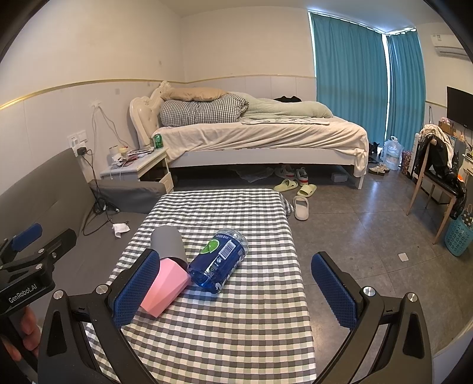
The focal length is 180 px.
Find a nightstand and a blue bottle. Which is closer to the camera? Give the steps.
Nightstand: pixel (158, 171), depth ≈ 144.7 cm
Blue bottle: pixel (212, 267), depth ≈ 26.7 cm
Comparison: 26.7 < 144.7
Answer: blue bottle
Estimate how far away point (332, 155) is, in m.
1.38
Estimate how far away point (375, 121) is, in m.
2.40
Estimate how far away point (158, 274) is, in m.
0.25
